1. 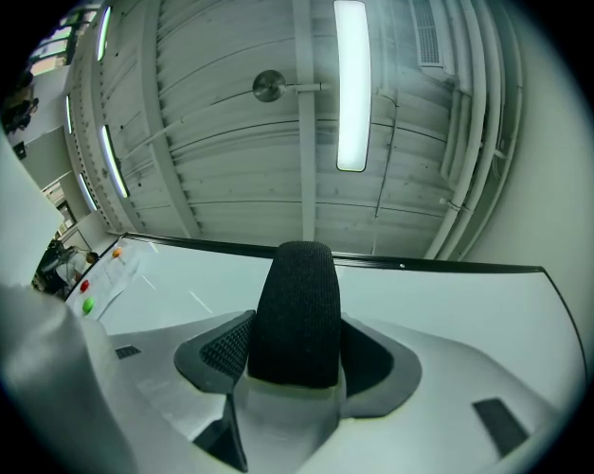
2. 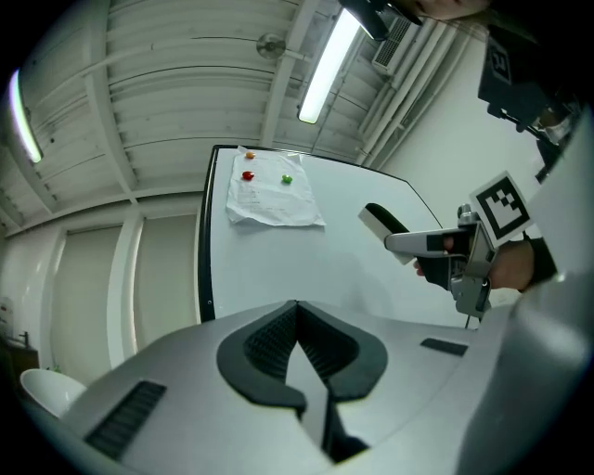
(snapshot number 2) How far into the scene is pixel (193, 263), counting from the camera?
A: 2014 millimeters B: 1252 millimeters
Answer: B
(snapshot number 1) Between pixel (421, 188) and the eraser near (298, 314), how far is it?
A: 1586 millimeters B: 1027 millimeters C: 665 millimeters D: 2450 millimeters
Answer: A
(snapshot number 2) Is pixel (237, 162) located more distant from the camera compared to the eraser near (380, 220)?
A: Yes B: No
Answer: A
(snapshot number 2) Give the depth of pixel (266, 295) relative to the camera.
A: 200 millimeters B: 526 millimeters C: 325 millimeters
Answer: A
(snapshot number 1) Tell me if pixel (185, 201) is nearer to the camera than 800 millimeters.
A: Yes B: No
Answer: B
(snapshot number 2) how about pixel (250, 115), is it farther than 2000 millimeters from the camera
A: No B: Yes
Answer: A
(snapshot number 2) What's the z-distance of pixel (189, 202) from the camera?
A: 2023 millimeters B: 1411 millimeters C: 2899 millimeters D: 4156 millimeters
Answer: B
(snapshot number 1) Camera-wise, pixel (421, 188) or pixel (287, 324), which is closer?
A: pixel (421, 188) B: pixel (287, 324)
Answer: B
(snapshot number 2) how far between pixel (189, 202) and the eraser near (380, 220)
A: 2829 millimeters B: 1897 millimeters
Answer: B
